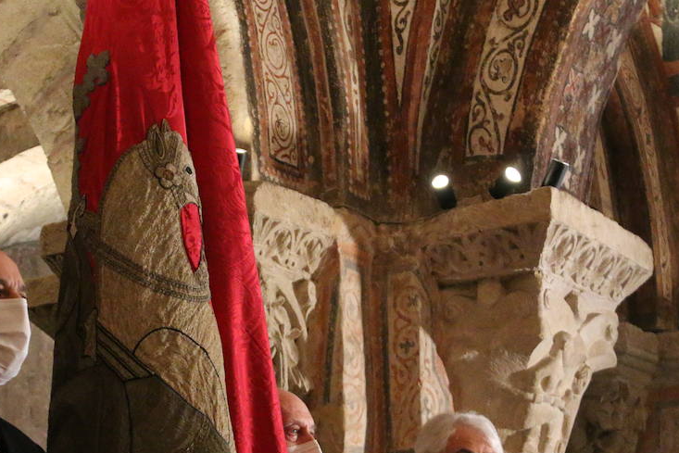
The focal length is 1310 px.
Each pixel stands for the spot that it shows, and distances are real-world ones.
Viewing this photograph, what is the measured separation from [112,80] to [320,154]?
2407mm

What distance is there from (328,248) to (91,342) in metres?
2.41

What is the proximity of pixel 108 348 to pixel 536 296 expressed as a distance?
2.74 m

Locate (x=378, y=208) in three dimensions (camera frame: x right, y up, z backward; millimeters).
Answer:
(145, 66, -4980)

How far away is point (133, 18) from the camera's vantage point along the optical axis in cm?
247

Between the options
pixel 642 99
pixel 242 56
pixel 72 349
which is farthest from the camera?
pixel 642 99

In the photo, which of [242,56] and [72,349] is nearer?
[72,349]

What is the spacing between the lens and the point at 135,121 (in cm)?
240

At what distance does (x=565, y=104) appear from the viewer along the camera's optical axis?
4972 mm

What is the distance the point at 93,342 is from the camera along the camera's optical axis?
2.26 metres

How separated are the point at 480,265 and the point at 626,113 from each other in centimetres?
262

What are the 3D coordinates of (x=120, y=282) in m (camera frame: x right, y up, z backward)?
(-0.39, -0.10, -2.29)

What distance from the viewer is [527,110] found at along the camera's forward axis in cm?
492

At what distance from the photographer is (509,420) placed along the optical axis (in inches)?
188

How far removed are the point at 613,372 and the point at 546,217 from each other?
2.29 metres

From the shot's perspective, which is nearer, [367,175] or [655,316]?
[367,175]

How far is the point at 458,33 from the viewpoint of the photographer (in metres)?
5.04

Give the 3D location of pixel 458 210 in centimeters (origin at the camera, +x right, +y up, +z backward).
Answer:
(43, 6, -482)

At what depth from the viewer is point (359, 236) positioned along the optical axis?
4.82 m

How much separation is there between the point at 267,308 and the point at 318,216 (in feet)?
1.36

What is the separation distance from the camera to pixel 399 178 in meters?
5.03

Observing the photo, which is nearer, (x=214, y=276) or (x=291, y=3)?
(x=214, y=276)

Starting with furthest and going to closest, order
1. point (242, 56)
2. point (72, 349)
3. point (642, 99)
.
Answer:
1. point (642, 99)
2. point (242, 56)
3. point (72, 349)
